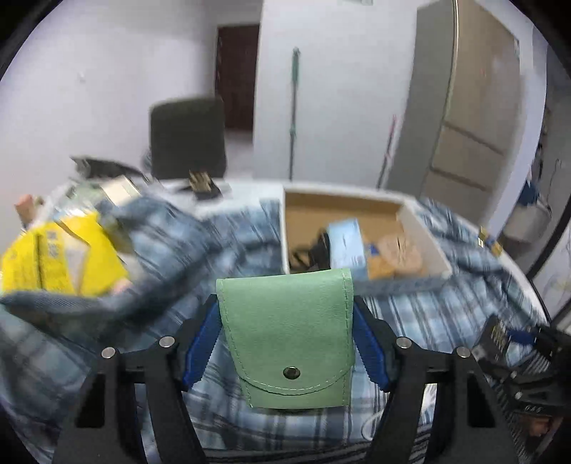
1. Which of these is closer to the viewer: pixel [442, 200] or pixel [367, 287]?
Pixel [367, 287].
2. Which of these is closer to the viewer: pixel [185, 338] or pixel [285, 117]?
Pixel [185, 338].
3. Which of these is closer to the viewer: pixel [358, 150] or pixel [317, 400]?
Pixel [317, 400].
